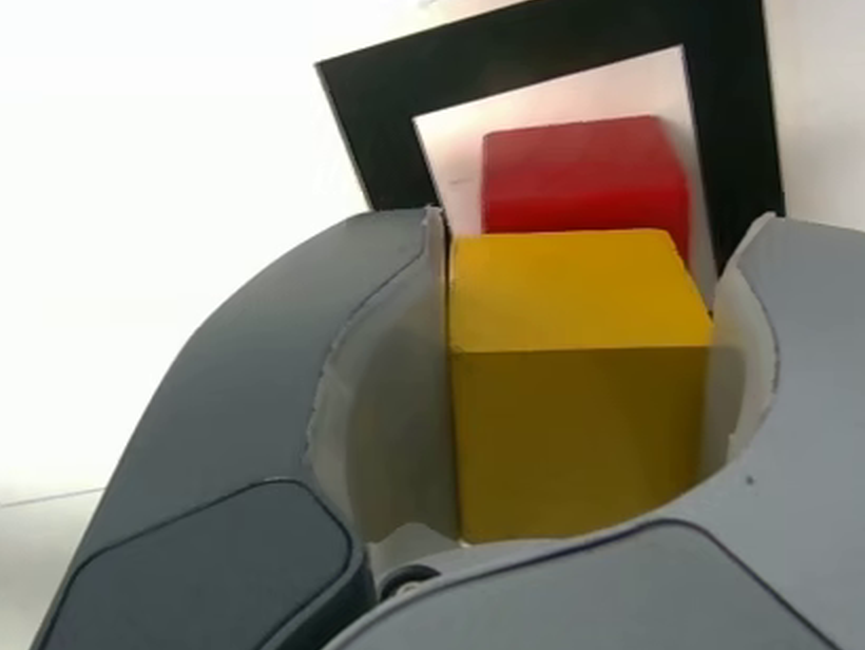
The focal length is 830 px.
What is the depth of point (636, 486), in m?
0.121
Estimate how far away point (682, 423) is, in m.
0.116
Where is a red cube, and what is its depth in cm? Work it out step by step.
Location: (585, 176)
Edge pixels: (482, 188), (688, 188)
Size in pixels = 688 - 482 = 206 px
Real size ≈ 4.0 cm
Depth = focal length × real size / size in pixels = 830 × 4.0 / 206 = 16.1 cm
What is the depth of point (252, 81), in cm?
19.2
